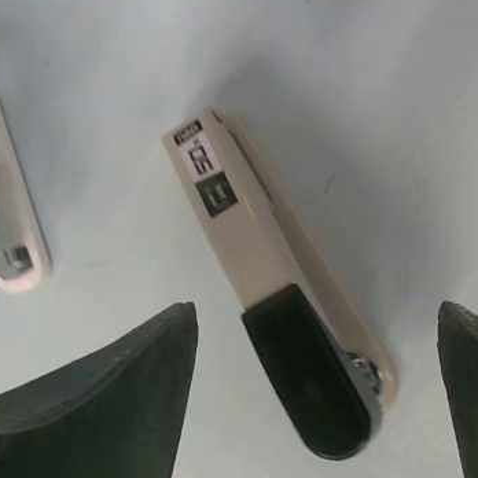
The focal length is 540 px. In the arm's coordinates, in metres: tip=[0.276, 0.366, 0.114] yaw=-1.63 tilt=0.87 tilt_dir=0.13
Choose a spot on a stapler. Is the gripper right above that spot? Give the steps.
Stapler: at (330, 368)
Where the gripper would land: (359, 282)
Offset right in the image ≈ -0.003 m
Offset up in the image ≈ -0.024 m
Image right, in the arm's axes = (cos(yaw), sin(yaw)) = (cos(-1.63), sin(-1.63)) = (-0.059, -0.998)
Image up, in the arm's axes = (-sin(yaw), cos(yaw)) = (0.998, -0.059)
Move = offset right × image right + offset up × image up = -0.003 × (-0.059, -0.998) + (-0.024) × (0.998, -0.059) = (-0.024, 0.004) m
Target = tip + move = (0.276, 0.366) + (-0.024, 0.004) = (0.252, 0.370) m
Distance to move = √((-0.024)² + 0.004²) = 0.024 m
Lined up (within 0.02 m)? 0.024 ≥ 0.02, so no
